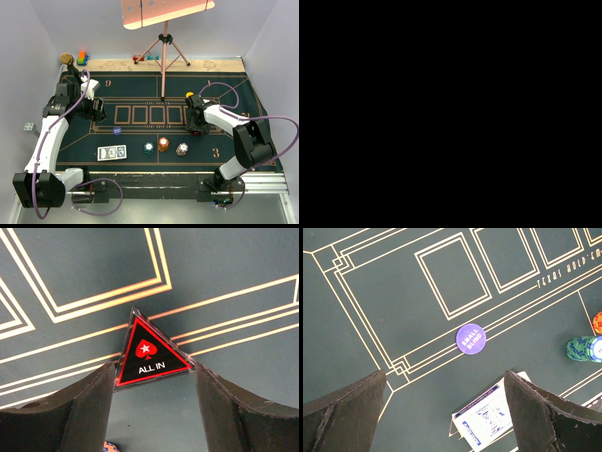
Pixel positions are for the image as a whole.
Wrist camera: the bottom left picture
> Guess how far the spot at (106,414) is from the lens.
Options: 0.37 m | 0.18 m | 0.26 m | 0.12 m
0.12 m
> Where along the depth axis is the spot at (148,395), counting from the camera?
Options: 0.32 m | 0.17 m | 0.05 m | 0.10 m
0.17 m
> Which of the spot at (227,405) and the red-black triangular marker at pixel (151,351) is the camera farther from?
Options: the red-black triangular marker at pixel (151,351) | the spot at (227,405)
the red-black triangular marker at pixel (151,351)
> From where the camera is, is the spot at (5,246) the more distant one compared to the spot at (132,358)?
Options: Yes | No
No
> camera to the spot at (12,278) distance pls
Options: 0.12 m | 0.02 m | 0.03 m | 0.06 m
0.12 m
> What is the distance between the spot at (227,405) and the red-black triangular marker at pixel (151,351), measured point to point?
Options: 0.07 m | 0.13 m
0.07 m
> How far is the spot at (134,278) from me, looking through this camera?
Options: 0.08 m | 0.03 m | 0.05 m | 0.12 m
0.12 m
